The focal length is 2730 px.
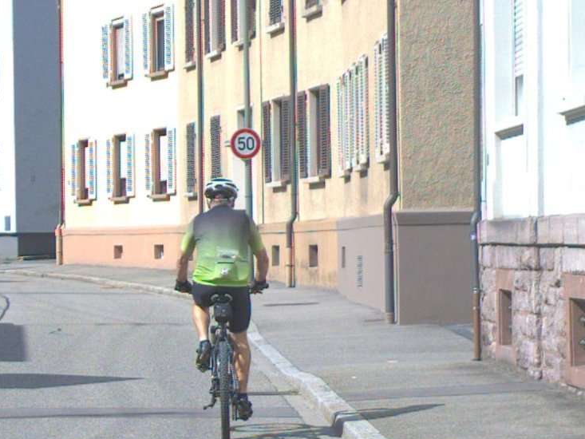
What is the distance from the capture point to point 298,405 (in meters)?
21.3

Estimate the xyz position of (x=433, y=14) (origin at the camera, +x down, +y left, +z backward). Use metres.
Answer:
(-2.49, -1.73, -33.72)

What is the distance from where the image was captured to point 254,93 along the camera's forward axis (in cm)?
5580

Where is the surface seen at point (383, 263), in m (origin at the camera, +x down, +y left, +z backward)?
(0.65, -1.33, -40.38)

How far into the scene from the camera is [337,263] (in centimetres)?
4725

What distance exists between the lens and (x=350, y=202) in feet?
151

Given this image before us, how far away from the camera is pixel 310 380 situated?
959 inches

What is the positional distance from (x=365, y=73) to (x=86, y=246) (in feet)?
96.9

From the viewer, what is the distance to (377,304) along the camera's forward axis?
1463 inches

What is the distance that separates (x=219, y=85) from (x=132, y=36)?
8.20 metres

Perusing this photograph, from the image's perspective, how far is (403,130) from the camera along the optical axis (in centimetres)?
3626

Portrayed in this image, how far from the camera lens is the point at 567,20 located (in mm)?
21381

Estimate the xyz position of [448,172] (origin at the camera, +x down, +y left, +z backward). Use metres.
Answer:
(-0.58, -1.91, -33.77)

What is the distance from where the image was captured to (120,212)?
2751 inches

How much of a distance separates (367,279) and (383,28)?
15.9 feet
